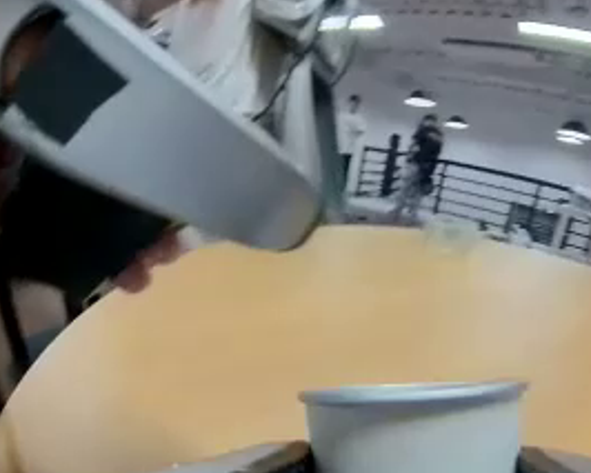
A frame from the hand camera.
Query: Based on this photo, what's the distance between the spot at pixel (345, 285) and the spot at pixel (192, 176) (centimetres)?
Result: 35cm
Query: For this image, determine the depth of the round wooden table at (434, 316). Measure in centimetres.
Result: Maybe 33cm.
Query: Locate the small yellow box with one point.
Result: I'd need a view that shows the small yellow box, and this one doesn't.
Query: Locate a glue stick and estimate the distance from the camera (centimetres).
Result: This image doesn't seem to have a glue stick in it.
